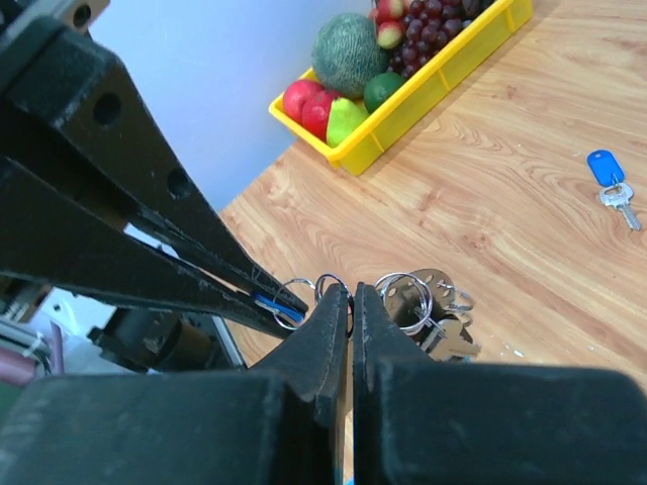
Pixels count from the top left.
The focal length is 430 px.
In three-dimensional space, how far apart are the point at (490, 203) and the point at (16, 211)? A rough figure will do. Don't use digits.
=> forty-three centimetres
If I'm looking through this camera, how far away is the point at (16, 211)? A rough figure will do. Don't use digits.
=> nine centimetres
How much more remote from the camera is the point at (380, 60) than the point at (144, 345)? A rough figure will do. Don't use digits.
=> nineteen centimetres
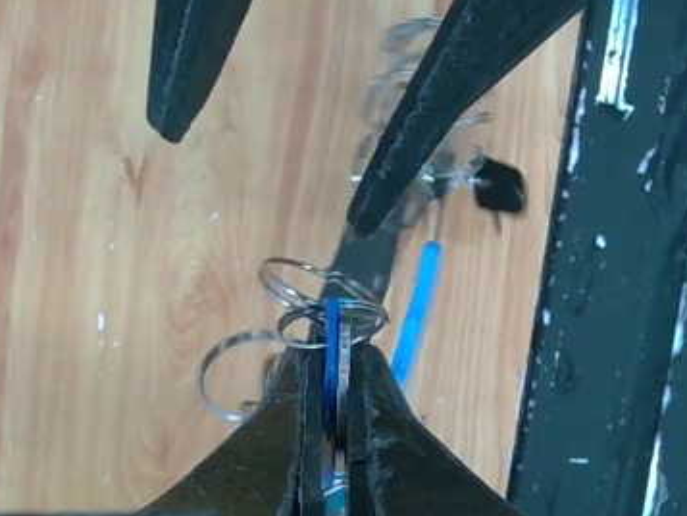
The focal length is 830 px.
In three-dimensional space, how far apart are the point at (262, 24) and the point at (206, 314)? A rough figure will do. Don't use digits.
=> fourteen centimetres
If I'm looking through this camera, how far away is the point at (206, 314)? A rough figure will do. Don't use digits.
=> forty-one centimetres
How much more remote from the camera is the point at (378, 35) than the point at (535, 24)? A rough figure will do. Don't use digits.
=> twenty-eight centimetres
